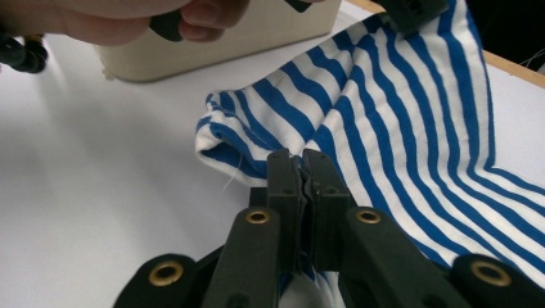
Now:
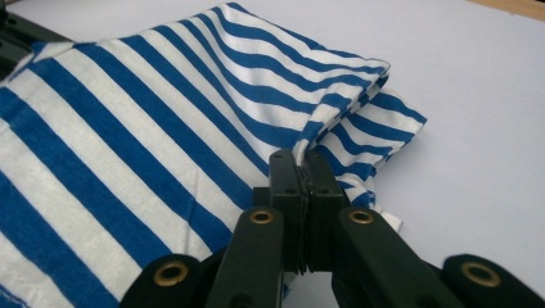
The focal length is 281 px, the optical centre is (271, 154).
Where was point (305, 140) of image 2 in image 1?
moved
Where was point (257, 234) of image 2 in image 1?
on the gripper
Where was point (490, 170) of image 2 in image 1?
out of view
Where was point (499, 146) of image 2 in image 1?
out of view
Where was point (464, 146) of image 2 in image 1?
out of view
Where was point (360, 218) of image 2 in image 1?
on the gripper
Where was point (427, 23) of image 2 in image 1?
out of view
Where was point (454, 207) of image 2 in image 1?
out of view
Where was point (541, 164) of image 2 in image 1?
out of view
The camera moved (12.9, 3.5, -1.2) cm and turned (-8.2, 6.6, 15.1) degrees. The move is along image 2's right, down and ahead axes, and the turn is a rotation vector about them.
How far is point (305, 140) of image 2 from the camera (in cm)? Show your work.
In image 1: it moved, so can't triangulate
Depth by eye ≈ 11.8 cm
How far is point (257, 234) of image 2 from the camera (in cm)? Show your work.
In image 1: it moves with the camera, so can't triangulate
Depth by eye ≈ 6.3 cm
